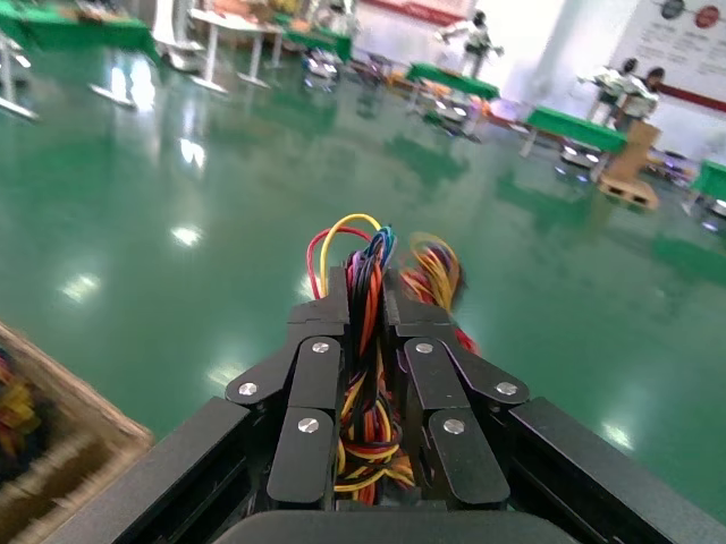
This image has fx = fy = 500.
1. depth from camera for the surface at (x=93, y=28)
3.216 m
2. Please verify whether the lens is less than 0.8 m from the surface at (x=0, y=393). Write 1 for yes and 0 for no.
1
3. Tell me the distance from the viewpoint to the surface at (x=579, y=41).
5.638 m
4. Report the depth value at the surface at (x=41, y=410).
0.492 m
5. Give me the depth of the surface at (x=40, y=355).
0.473 m
